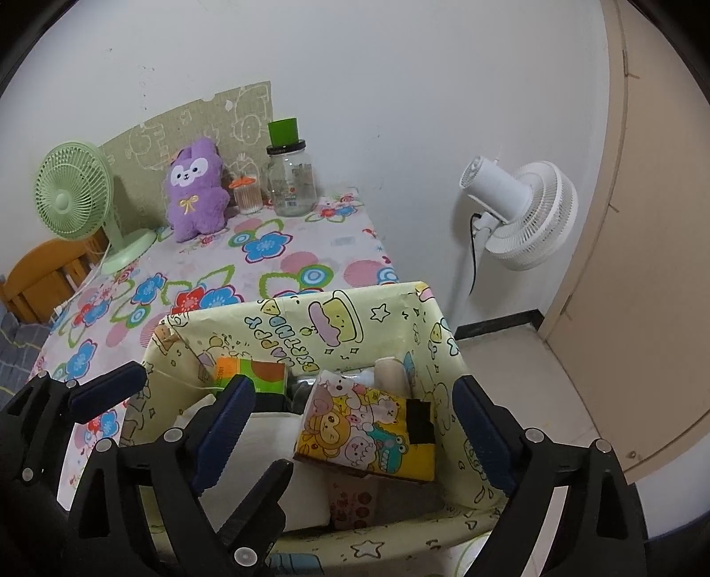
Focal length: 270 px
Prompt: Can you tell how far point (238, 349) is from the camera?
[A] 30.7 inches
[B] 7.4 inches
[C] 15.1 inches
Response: B

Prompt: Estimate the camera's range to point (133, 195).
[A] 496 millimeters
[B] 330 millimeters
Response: A

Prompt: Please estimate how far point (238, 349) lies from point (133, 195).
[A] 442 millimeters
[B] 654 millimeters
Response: B

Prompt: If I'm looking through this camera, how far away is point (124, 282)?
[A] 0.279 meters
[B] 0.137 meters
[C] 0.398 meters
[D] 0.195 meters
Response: C

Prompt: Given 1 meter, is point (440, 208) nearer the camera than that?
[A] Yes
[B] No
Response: A

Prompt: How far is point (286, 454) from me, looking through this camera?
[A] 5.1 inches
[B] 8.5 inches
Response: A

